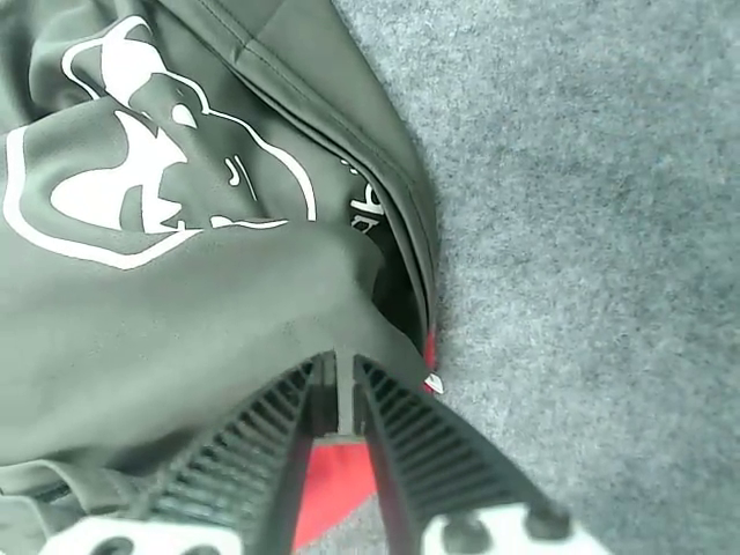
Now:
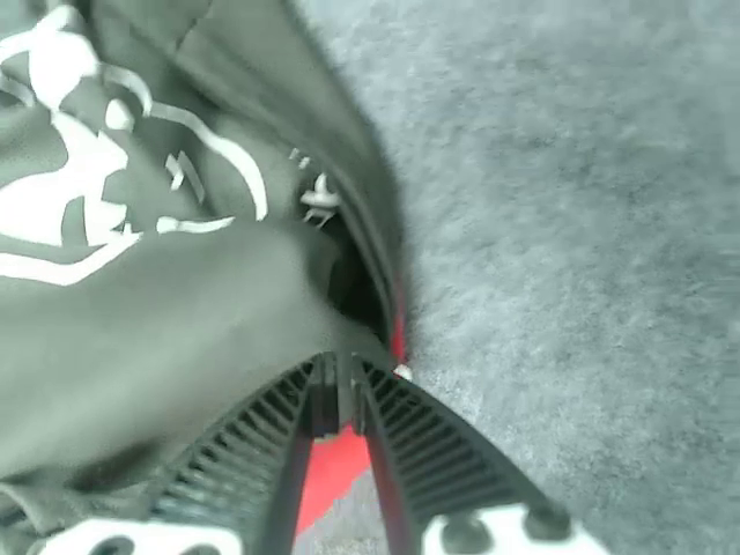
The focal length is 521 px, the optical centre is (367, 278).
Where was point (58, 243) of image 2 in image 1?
[117, 228]
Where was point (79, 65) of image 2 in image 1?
[148, 64]
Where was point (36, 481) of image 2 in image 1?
[79, 460]
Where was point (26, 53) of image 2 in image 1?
[98, 47]
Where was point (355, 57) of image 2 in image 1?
[403, 75]
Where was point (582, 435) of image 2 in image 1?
[604, 455]
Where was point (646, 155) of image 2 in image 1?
[684, 184]
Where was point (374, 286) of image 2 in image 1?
[411, 294]
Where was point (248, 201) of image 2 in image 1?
[300, 205]
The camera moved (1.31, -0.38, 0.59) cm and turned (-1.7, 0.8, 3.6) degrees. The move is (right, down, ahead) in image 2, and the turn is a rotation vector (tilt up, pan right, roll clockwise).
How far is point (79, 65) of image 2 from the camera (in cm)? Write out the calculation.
Same point in image 1: (148, 64)
Lens distortion: small
With the camera's turn undone = (148, 64) rotated by (1.7, -0.8, -3.6) degrees = (123, 59)
Parallax in x = 123 - 79 = 44 px
Pixels from centre = 123 - 367 = -244 px
Depth = (focal length × move right - pixels from centre × move ahead) / parallax = (521 × 1.31 - (-244) × 0.59) / 44 = (682.51 - (-143.96)) / 44 = 826.47 / 44 = 18.8 cm
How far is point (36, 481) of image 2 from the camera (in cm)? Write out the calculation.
Same point in image 1: (79, 460)
Lens distortion: small
With the camera's turn undone = (79, 460) rotated by (1.7, -0.8, -3.6) degrees = (84, 462)
Parallax in x = 84 - 36 = 48 px
Pixels from centre = 84 - 367 = -283 px
Depth = (focal length × move right - pixels from centre × move ahead) / parallax = (521 × 1.31 - (-283) × 0.59) / 48 = (682.51 - (-166.97)) / 48 = 849.48 / 48 = 17.7 cm
